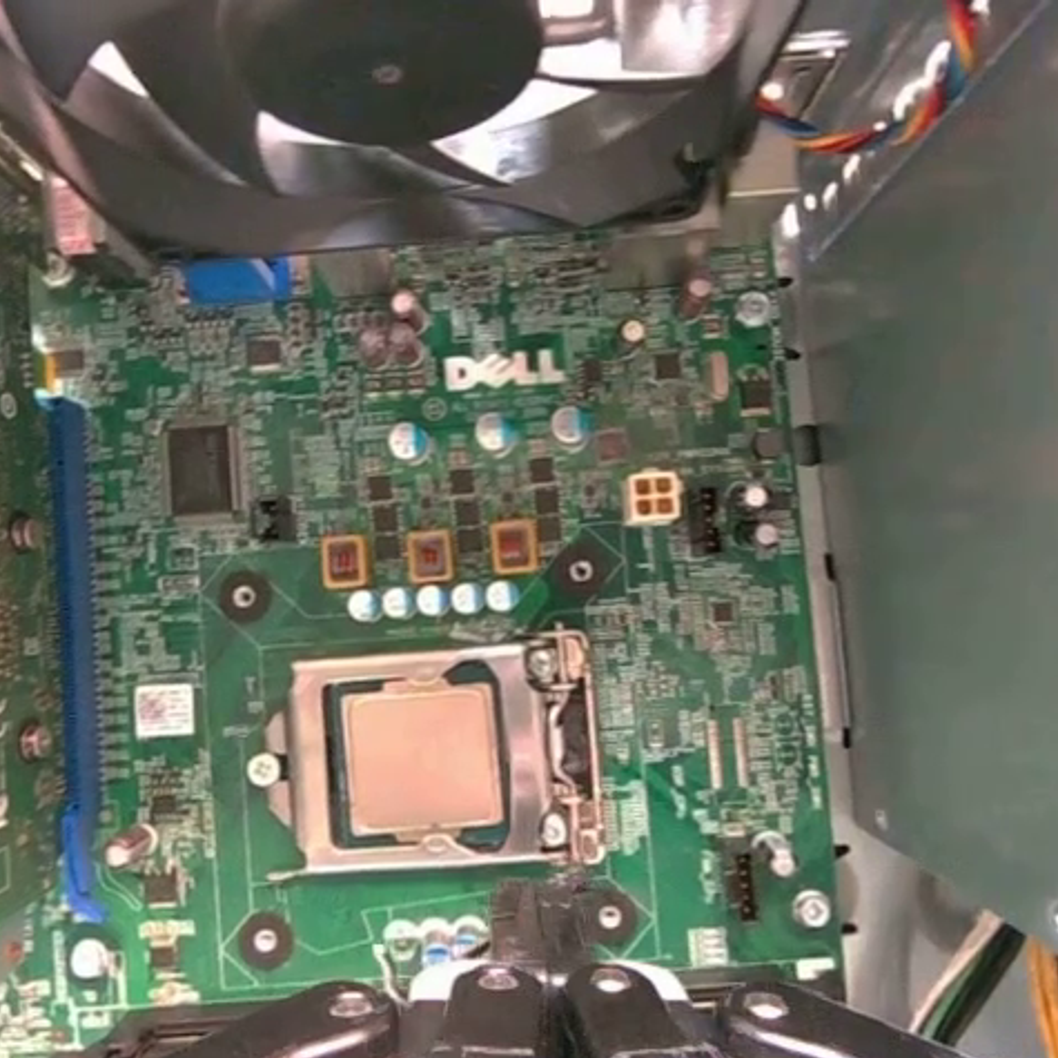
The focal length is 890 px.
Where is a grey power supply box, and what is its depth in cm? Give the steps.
Position in the image: (990, 471)
Opposite edges: (995, 63), (995, 909)
Span in the image = 909 - 63 = 846 px
Actual span ≈ 13.1 cm
Distance from the camera = focal length · actual span / span in the image = 890 · 13.1 / 846 = 13.8 cm
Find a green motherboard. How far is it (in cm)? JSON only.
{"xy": [704, 649], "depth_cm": 19.4}
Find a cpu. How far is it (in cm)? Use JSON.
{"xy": [422, 758], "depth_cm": 18.8}
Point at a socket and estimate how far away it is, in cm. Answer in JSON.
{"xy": [566, 758], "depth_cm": 19.0}
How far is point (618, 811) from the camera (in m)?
0.193
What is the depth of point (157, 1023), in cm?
18.7
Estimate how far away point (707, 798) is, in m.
0.192
